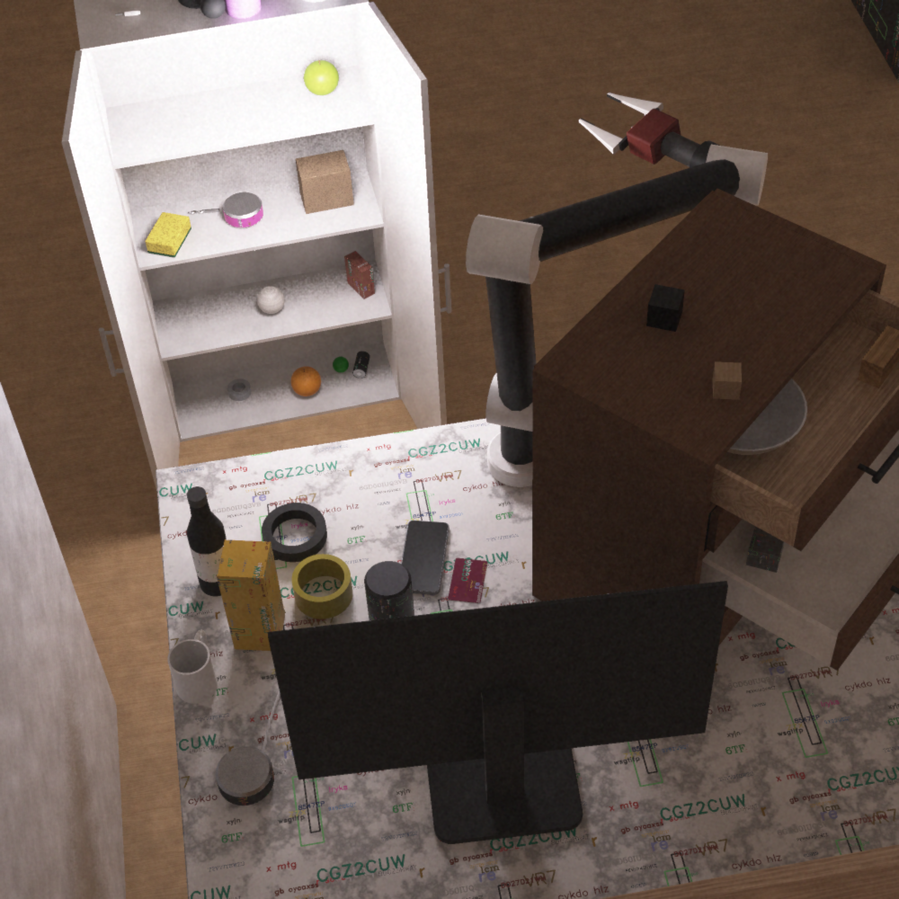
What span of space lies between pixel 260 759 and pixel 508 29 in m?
3.036

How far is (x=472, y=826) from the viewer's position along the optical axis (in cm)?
240.6

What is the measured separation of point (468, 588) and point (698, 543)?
20.78 inches

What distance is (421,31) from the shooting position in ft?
16.180

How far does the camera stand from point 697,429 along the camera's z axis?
2.194 metres

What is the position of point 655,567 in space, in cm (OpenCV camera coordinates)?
(30.0, 17.2, 239.1)

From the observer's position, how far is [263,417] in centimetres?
393.1

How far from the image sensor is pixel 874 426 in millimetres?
2209

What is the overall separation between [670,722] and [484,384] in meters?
1.732

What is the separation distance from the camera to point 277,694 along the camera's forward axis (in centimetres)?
257.3

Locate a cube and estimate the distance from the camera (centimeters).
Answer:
(665,307), 228.5 centimeters

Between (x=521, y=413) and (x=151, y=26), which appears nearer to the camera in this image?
(x=521, y=413)

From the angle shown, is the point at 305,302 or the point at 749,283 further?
the point at 305,302

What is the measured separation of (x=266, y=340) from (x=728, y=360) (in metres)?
1.655

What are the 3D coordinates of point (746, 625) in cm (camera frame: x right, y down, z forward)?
(47.5, 28.1, 262.9)

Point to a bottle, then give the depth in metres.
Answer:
[205,540], 2.594 metres

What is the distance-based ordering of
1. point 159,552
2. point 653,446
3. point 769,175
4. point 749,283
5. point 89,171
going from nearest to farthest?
point 653,446 → point 749,283 → point 89,171 → point 159,552 → point 769,175

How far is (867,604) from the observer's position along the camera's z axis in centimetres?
227.3

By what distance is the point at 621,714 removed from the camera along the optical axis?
233.0 centimetres
